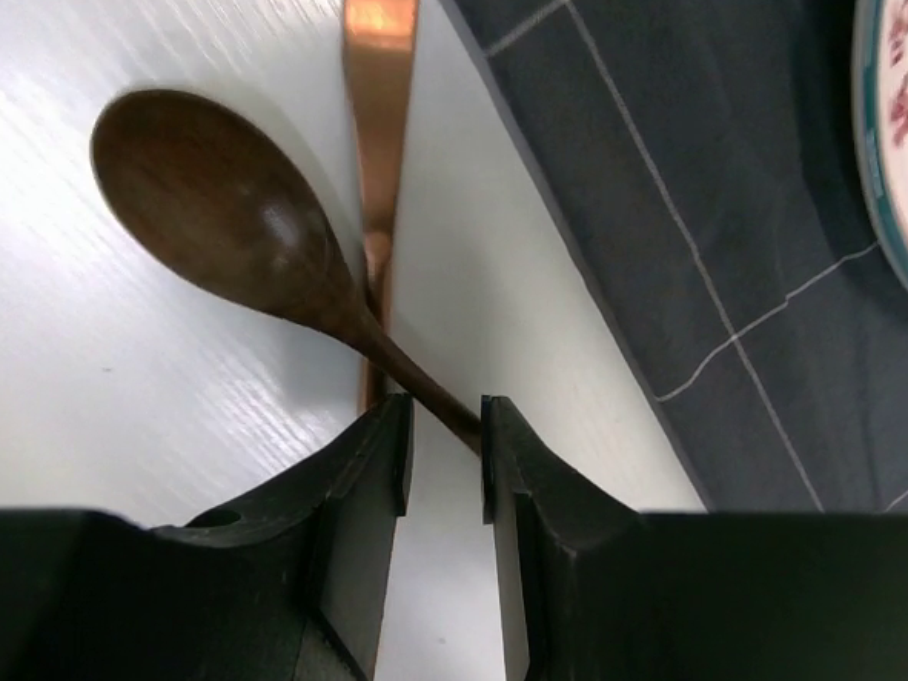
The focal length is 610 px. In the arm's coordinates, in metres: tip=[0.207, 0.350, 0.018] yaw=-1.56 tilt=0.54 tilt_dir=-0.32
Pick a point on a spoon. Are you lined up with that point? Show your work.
Spoon: pixel (194, 179)
Going straight down, the gripper lands at: (444, 407)
Error right in the image ≈ -0.048 m
Error up in the image ≈ 0.058 m
Image right, in the arm's axes = (cos(yaw), sin(yaw)) = (cos(-1.56), sin(-1.56)) = (0.011, -1.000)
Image up, in the arm's axes = (-sin(yaw), cos(yaw)) = (1.000, 0.011)
Move = error right * image right + error up * image up = -0.048 * (0.011, -1.000) + 0.058 * (1.000, 0.011) = (0.057, 0.049) m
Target = tip + move = (0.207, 0.350) + (0.057, 0.049) = (0.264, 0.399) m
Distance to move = sqrt(0.057^2 + 0.049^2) = 0.075 m
Lined up (within 0.02 m)? 0.075 >= 0.02, so no
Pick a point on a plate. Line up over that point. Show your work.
Plate: pixel (901, 22)
Going straight down, the gripper lands at: (444, 407)
Error right in the image ≈ 0.100 m
Error up in the image ≈ 0.088 m
Image right, in the arm's axes = (cos(yaw), sin(yaw)) = (cos(-1.56), sin(-1.56)) = (0.011, -1.000)
Image up, in the arm's axes = (-sin(yaw), cos(yaw)) = (1.000, 0.011)
Move = error right * image right + error up * image up = 0.100 * (0.011, -1.000) + 0.088 * (1.000, 0.011) = (0.089, -0.099) m
Target = tip + move = (0.207, 0.350) + (0.089, -0.099) = (0.296, 0.251) m
Distance to move = sqrt(0.089^2 + (-0.099)^2) = 0.133 m
Lined up already (within 0.02 m)? 0.133 >= 0.02, so no
